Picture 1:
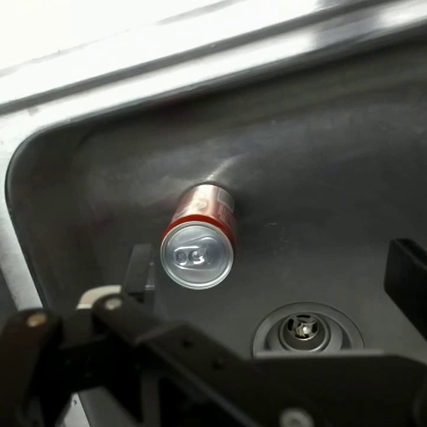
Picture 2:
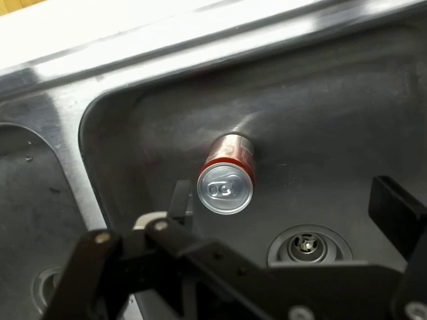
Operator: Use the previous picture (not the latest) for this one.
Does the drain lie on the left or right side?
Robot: Right.
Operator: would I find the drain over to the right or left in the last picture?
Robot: Right.
